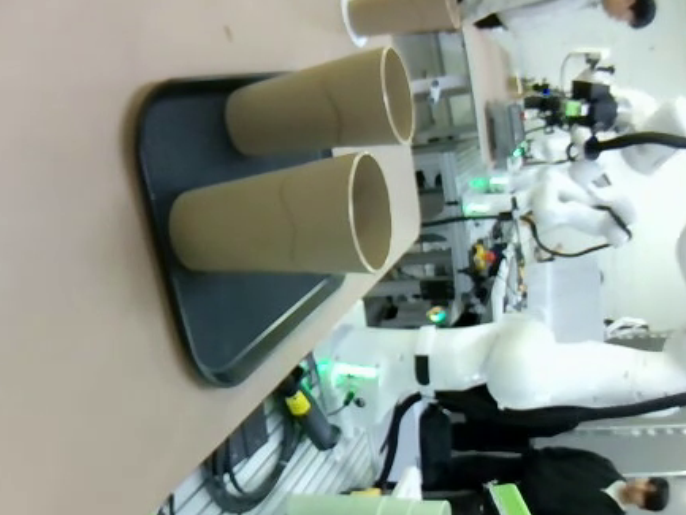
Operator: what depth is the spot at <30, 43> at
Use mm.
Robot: 312 mm
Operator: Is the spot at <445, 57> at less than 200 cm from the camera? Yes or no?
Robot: no
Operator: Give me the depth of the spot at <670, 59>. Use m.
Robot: 4.16 m
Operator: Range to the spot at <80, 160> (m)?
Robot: 0.35 m
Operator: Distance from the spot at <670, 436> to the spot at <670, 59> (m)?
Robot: 3.04 m
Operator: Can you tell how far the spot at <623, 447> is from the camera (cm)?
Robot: 378 cm
